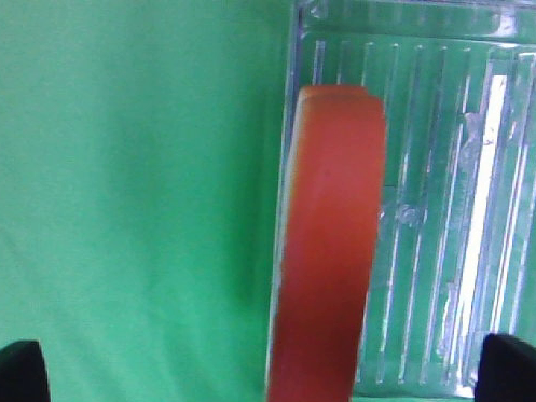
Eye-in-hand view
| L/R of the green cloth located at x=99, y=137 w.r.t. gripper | Left |
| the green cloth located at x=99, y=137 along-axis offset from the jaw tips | 13 cm |
